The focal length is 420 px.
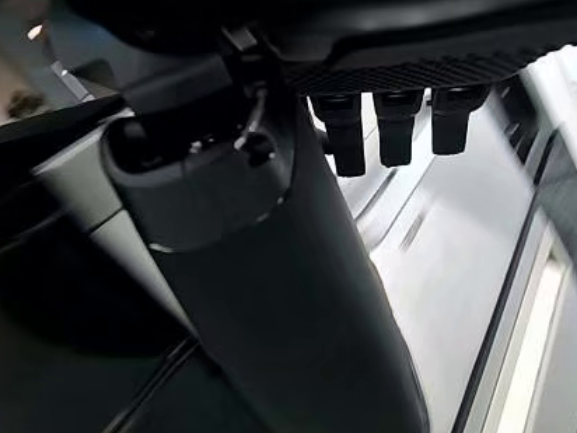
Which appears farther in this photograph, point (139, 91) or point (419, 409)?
point (419, 409)

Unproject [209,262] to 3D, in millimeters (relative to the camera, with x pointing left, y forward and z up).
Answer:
(12, 66, -7)

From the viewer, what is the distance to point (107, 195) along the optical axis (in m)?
0.19

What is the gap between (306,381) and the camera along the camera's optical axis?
0.246 feet

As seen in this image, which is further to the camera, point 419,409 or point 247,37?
point 419,409

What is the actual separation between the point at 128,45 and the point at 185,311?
0.04 m

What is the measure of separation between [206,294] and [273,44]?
0.04m

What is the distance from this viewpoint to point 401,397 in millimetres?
84

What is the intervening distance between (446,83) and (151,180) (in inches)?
2.11

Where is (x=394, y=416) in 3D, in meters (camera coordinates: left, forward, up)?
(-0.021, 0.084, -0.040)

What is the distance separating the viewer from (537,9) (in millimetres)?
46

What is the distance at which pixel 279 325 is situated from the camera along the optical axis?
70mm

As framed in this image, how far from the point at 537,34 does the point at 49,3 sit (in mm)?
61

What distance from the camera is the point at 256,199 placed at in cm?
6.2

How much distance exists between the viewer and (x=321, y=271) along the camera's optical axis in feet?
0.23

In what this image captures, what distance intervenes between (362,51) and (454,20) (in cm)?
1.2

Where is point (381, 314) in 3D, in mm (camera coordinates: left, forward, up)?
(-18, 79, -18)

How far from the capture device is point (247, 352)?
2.86 inches

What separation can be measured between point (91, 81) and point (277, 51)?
28 millimetres

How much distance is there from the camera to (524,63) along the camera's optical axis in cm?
6.3
